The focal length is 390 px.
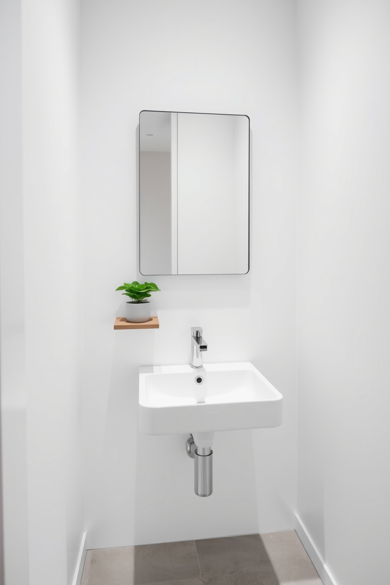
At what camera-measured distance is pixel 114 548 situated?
68.6 inches

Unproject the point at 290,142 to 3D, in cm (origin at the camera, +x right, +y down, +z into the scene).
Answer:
(44, -69, 178)

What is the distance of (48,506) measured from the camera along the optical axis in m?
1.08

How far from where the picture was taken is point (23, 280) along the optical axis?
87 cm

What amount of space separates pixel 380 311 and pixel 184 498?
4.06 feet

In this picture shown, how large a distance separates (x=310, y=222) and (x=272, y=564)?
1.47 m

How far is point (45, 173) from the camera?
3.51 ft

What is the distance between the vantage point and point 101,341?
1.70 m

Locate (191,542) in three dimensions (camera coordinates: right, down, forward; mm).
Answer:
(-18, 1149, 1786)

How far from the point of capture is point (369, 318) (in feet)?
4.09

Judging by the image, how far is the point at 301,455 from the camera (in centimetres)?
180

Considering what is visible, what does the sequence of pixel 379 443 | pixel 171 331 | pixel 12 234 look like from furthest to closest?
pixel 171 331, pixel 379 443, pixel 12 234

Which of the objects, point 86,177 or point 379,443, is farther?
point 86,177

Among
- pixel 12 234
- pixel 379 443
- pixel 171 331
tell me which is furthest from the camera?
pixel 171 331

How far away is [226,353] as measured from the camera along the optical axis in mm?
1787

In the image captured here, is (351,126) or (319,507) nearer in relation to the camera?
(351,126)

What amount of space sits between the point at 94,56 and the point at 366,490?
1.95m

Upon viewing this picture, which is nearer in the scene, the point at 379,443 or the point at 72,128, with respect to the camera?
the point at 379,443

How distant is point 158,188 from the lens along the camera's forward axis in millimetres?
1675

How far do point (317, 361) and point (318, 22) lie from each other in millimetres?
1372

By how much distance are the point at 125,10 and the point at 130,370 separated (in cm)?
155

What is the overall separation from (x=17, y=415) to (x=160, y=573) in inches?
47.6

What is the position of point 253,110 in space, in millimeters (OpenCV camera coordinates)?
(265, -822, 1752)
